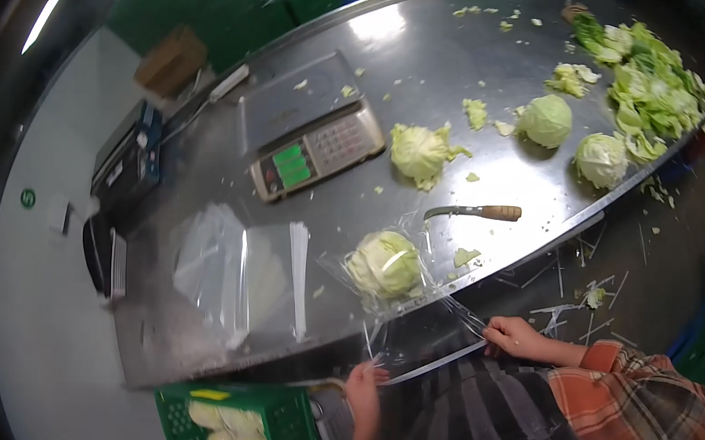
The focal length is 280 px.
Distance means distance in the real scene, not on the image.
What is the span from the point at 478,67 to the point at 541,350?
73.8cm

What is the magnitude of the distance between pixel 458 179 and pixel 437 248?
0.533 feet

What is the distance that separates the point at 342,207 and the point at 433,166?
0.736 ft

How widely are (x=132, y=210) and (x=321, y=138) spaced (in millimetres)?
1023

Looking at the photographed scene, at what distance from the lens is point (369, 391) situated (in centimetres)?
40.6

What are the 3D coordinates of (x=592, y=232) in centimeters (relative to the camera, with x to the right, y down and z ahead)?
(124.4, 6.0, 104.1)

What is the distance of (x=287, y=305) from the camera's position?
23.45 inches

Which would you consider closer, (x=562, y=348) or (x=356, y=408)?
(x=562, y=348)

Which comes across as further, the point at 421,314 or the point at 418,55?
the point at 421,314

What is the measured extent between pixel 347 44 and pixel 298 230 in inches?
26.82

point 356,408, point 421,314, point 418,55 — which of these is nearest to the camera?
point 356,408

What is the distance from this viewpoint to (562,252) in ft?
3.512

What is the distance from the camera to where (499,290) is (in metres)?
1.137

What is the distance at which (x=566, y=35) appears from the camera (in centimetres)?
59.2

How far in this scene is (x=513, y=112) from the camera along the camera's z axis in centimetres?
57.4

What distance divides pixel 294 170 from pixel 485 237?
459 millimetres

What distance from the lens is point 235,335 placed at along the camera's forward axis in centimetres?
61.2

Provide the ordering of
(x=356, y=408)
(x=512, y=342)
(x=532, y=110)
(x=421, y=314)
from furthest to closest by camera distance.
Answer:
(x=421, y=314)
(x=532, y=110)
(x=356, y=408)
(x=512, y=342)

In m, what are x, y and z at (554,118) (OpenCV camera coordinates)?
(0.413, -0.216, 0.430)

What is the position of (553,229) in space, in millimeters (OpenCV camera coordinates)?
(415, 18, 465)

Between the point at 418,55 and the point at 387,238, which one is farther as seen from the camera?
the point at 418,55

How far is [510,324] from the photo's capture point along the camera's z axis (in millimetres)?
374

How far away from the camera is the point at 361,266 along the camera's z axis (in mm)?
468
